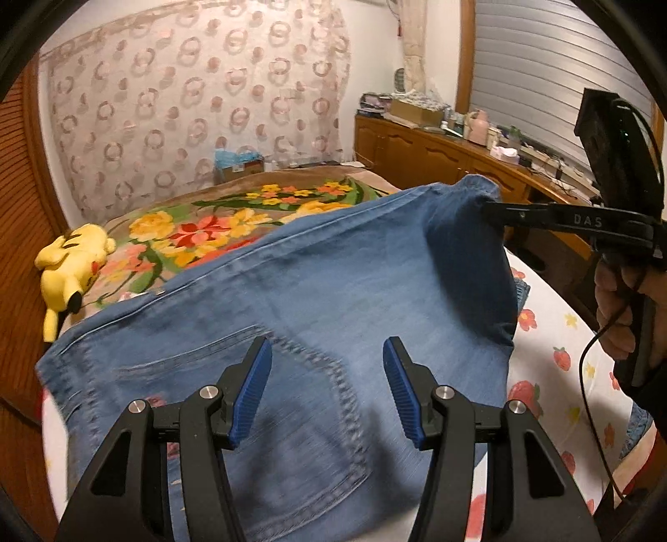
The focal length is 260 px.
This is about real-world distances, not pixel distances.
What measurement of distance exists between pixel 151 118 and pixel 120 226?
0.92 metres

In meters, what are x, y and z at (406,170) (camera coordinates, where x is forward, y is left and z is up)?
(1.617, -0.555, 0.769)

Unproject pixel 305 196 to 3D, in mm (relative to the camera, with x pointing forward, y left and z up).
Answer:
(1059, 89, 362)

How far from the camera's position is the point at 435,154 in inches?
53.04

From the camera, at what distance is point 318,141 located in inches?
71.16

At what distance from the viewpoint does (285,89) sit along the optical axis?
1455 mm

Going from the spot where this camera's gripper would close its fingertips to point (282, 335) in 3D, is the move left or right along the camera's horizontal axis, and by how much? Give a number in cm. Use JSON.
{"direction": "left", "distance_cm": 3.5}

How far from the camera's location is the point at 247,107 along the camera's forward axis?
1.45 metres

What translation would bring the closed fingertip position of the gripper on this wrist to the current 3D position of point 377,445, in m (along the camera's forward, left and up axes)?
(-0.001, -0.031, -0.064)

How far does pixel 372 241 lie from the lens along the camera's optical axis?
0.893 feet

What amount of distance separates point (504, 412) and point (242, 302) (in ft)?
0.66

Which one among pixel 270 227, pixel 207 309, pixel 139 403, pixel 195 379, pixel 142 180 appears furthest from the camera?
pixel 142 180

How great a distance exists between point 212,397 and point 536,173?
5.471 feet

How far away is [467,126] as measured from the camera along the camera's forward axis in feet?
4.15

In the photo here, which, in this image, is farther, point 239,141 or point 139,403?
point 239,141

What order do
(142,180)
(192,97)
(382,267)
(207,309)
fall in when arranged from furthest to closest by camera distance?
1. (142,180)
2. (192,97)
3. (382,267)
4. (207,309)

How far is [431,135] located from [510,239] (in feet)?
2.56

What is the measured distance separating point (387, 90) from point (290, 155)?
108.0 cm

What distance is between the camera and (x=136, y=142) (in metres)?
1.18

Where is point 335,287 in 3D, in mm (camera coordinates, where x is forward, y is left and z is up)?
(238, -8, -6)

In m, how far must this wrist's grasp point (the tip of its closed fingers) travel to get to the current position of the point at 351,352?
0.06

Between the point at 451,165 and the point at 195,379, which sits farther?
the point at 451,165

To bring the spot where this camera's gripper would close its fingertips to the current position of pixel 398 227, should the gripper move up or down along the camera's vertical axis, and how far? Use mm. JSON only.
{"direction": "up", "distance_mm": 95}

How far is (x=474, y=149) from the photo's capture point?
1.14m

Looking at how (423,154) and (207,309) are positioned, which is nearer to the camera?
(207,309)

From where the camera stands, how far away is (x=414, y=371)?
9.1 centimetres

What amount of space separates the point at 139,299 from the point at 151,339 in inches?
1.57
